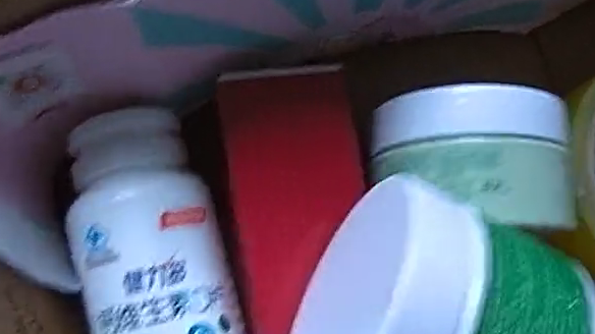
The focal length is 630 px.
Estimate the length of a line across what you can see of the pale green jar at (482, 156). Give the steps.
True span: about 6.2 cm
Endpoints: (371, 156), (570, 156)
Apparent span = 570 - 371 = 199 px
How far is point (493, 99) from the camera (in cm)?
18.1
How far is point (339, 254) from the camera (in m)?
0.171
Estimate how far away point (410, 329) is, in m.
0.135
